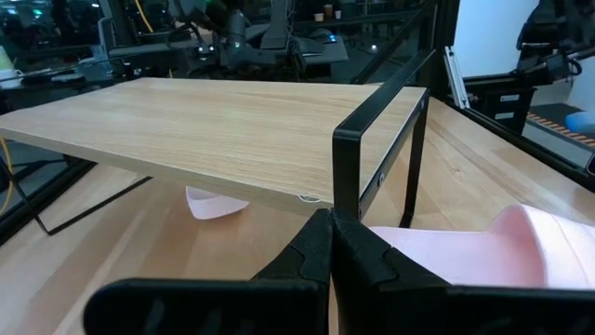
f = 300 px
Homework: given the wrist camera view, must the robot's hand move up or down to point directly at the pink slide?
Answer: Down.
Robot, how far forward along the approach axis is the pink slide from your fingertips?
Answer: Around 8.4 cm to go.
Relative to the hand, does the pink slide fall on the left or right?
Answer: Right, as far as I can tell.
